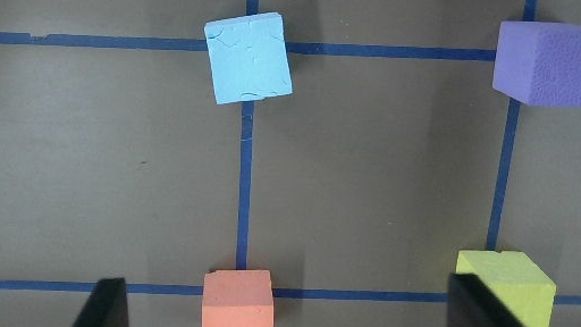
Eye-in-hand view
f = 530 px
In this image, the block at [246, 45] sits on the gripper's left.
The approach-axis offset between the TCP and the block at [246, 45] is 248 mm.
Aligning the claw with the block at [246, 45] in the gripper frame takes 11 mm left and 70 mm up.
